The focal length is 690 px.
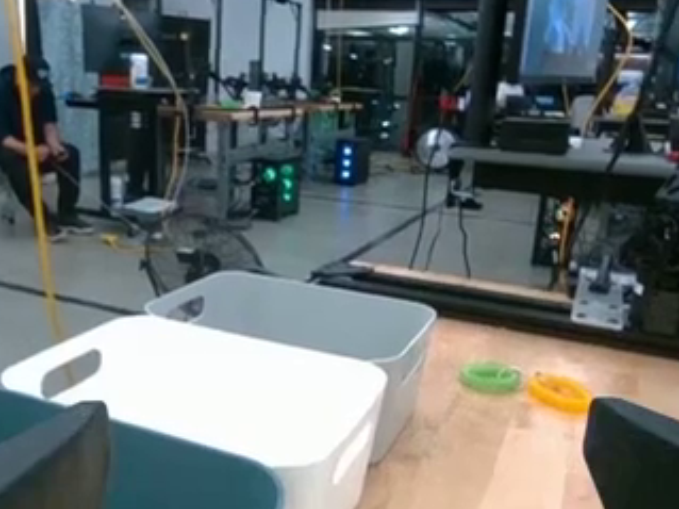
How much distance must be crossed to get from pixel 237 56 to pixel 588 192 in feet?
15.481

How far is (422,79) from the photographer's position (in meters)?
5.410

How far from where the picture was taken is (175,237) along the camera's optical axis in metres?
2.834

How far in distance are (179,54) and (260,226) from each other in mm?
1304

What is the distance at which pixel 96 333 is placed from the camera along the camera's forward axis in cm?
44.8

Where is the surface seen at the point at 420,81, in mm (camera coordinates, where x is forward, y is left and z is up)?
(5359, -591, 1286)

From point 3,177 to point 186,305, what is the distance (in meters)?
4.726

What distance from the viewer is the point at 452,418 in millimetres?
534

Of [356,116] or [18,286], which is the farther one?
[356,116]

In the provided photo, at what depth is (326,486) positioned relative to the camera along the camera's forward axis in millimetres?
326

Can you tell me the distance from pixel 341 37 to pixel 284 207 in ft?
4.558

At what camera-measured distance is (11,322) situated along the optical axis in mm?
2863

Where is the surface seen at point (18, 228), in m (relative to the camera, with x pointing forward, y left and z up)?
(4.501, 2.174, 0.175)

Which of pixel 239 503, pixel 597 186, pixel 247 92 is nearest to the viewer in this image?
pixel 239 503

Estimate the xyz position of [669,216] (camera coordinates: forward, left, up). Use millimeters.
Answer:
(696, -315, 35)

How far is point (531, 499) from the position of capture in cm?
43.3

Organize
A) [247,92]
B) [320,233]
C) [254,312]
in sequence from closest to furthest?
[254,312]
[320,233]
[247,92]

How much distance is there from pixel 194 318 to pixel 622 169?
2.472ft

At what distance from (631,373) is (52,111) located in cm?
447.4

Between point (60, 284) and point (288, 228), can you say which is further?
point (288, 228)

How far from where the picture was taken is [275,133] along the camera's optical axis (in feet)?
18.385

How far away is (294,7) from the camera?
547.2 cm

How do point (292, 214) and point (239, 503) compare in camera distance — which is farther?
point (292, 214)
